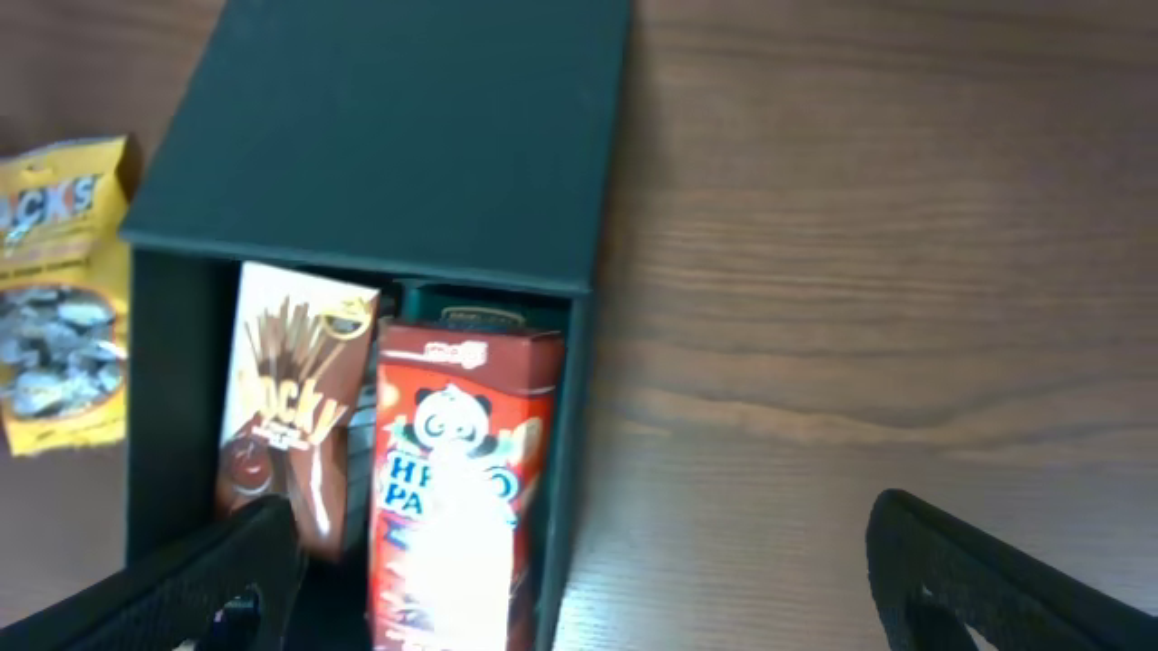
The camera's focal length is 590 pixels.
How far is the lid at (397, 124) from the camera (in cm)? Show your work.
Actual size ≈ 19.7 cm
Opposite edges: (183, 101), (608, 148)
Size in the image = sqrt((608 - 183)^2 + (148 - 101)^2) = 428 px
Distance from the camera = focal length * actual size / size in the image = 590 * 19.7 / 428 = 27.2 cm
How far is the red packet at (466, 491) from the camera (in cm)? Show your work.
Actual size ≈ 6.6 cm
Opposite edges: (374, 486), (532, 495)
Size in the image = sqrt((532 - 374)^2 + (495 - 486)^2) = 158 px
Distance from the camera = focal length * actual size / size in the image = 590 * 6.6 / 158 = 24.6 cm
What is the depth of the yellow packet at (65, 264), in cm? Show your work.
Actual size ≈ 16.7 cm
Opposite edges: (65, 143), (65, 445)
Size in the image = 445 - 143 = 302 px
Distance from the camera = focal length * actual size / size in the image = 590 * 16.7 / 302 = 32.6 cm
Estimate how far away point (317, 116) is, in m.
0.262
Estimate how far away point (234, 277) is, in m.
0.308
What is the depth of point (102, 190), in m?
0.311
